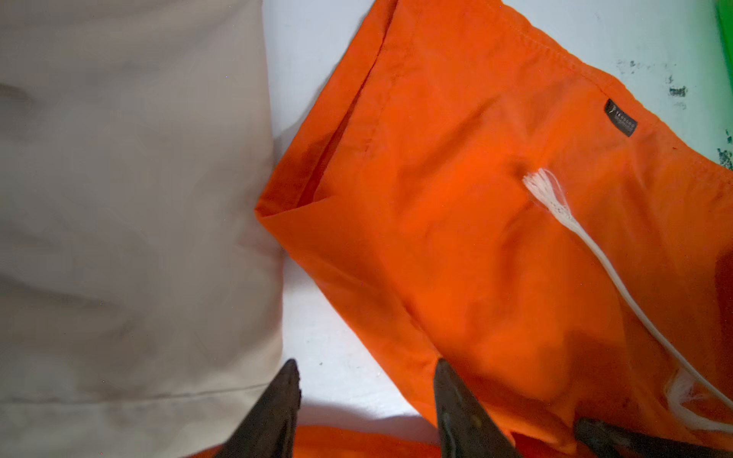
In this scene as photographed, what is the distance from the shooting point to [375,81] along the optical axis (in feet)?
0.561

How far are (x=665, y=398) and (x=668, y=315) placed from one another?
6.2cm

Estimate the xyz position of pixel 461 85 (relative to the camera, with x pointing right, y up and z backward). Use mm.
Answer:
(71, 95, -189)

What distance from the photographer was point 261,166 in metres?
0.141

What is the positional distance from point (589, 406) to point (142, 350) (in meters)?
0.280

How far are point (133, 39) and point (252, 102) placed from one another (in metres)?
0.058

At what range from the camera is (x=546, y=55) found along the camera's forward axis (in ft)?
0.713

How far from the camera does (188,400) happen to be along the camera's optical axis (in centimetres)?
11.2

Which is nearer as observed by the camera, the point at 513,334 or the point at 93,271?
the point at 93,271

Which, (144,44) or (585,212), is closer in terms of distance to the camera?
(144,44)

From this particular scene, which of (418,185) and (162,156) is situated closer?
(162,156)

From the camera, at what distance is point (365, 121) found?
16.4 centimetres

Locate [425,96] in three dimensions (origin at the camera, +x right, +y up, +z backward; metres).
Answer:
(0.042, 0.082, -0.179)

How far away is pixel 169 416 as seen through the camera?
10.8 centimetres

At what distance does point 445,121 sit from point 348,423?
19.5 cm

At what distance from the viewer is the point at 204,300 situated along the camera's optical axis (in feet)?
0.413

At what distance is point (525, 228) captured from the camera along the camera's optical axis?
0.613 feet

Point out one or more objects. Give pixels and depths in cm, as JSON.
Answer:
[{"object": "orange leg", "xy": [475, 237], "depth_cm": 17.7}, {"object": "beige shorts", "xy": [118, 199], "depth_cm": 11.9}, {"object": "white drawstring", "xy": [618, 283], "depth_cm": 20.5}]
